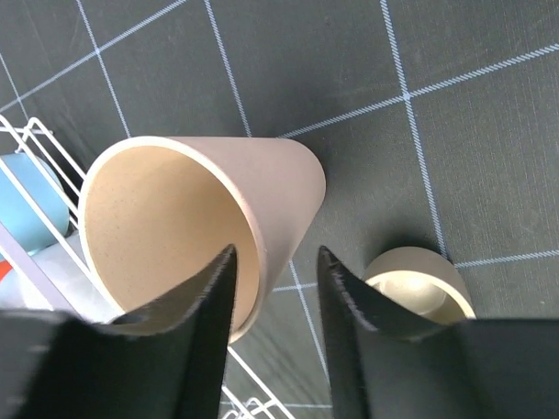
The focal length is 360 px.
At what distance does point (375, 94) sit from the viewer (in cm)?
21.5

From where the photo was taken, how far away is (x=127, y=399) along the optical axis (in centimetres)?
5.0

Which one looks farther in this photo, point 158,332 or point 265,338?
point 265,338

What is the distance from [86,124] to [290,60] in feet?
0.625

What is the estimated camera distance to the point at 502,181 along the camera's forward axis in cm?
20.2

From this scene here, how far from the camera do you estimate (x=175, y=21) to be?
0.821ft

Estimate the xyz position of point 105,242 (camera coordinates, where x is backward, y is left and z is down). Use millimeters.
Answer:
(-157, 76, 15)

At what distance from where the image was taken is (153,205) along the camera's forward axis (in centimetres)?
17.7

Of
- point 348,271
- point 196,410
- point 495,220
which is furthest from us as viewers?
point 495,220

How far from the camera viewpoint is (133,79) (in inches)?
10.89

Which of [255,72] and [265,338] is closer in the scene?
[255,72]

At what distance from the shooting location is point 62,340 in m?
0.035

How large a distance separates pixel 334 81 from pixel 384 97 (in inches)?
1.26

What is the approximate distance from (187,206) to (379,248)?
0.127 meters

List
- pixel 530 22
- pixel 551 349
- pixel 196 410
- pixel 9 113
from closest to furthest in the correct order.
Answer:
pixel 551 349, pixel 196 410, pixel 530 22, pixel 9 113

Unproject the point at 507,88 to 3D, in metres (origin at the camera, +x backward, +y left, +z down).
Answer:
(-0.189, -0.122, -0.065)

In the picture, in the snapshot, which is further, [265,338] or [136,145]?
[265,338]

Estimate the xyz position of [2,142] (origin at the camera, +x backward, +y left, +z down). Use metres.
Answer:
(-0.351, 0.271, -0.066)

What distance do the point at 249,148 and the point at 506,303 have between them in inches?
7.36

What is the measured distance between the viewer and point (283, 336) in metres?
0.291

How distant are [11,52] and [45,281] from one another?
0.235 meters

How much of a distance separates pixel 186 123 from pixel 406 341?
254mm

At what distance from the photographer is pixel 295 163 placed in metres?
0.189
